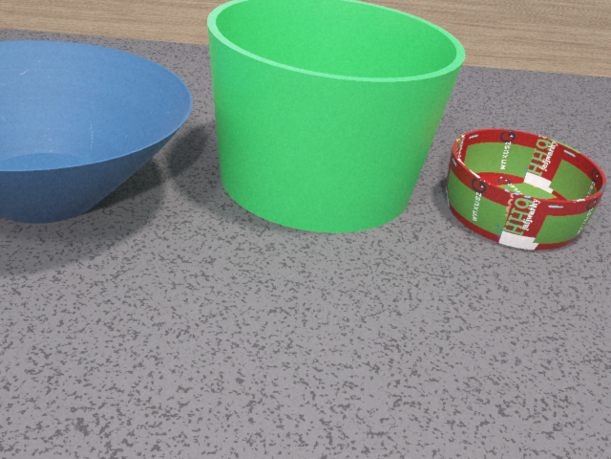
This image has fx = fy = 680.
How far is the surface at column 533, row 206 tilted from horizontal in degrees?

89

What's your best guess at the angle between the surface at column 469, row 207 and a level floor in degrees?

81

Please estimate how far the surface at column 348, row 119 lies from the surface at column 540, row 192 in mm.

141

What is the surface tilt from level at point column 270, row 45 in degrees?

83

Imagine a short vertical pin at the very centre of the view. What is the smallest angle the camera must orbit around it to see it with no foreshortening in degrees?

33

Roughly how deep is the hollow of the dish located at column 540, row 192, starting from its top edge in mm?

26

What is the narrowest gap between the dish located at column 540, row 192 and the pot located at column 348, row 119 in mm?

11

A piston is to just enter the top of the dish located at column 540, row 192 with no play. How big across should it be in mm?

70

